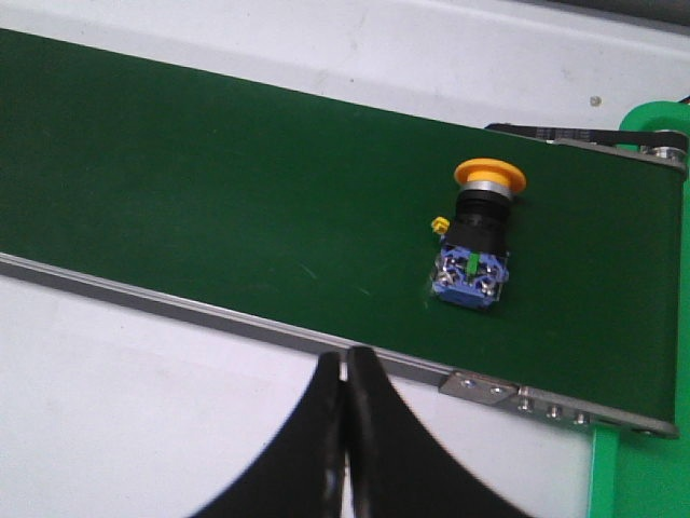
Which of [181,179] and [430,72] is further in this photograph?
[430,72]

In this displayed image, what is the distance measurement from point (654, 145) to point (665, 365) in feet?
0.432

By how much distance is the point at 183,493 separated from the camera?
31.7 centimetres

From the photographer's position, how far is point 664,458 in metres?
0.319

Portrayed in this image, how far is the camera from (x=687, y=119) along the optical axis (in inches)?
14.60

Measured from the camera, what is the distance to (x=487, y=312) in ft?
0.932

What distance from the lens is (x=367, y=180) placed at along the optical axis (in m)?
0.313

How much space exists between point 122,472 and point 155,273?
4.98 inches

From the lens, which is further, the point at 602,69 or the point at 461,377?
the point at 602,69

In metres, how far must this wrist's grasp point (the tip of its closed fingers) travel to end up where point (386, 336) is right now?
0.167

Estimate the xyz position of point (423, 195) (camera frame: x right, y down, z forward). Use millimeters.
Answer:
(48, -29, 309)

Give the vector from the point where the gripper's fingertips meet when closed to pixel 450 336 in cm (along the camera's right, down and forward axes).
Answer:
(5.4, 1.5, 16.4)

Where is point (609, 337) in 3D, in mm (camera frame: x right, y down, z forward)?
(140, 47, 279)

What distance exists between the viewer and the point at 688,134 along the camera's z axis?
0.378m

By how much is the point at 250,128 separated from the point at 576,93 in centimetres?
26.0

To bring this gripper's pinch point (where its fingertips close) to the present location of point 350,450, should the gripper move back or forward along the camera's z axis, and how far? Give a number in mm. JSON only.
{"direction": "back", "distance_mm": 24}

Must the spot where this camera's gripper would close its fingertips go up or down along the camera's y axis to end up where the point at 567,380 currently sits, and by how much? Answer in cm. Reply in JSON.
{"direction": "down", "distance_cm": 3.6}

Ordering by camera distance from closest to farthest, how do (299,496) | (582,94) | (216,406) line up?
(299,496)
(216,406)
(582,94)

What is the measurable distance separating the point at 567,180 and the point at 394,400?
0.261 meters

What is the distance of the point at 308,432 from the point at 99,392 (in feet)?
1.001

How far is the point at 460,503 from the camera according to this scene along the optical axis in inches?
2.43

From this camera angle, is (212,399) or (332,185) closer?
(332,185)

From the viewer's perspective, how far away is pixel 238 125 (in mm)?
327

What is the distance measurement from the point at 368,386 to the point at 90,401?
0.301m

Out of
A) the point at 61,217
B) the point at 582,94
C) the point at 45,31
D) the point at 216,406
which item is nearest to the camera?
the point at 61,217

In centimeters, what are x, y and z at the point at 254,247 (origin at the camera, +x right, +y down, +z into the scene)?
(-4.9, 0.1, 30.0)

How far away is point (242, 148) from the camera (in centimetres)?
32.2
